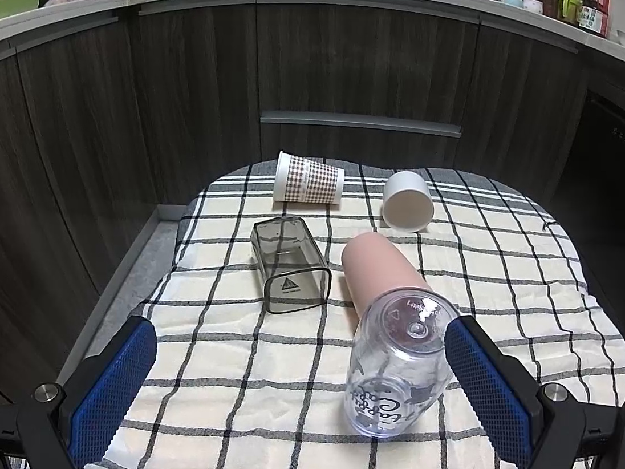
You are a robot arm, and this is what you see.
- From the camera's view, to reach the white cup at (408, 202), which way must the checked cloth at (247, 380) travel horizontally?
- right
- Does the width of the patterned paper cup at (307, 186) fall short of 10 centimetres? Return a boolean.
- true
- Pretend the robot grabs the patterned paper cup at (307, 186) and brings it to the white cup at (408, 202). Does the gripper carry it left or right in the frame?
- right
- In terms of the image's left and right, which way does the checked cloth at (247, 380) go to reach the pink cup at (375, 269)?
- right
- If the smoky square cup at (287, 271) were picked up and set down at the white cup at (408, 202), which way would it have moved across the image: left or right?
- right
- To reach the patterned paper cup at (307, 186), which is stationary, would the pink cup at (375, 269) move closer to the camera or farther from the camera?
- farther
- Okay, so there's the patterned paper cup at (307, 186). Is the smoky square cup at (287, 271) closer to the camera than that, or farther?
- closer
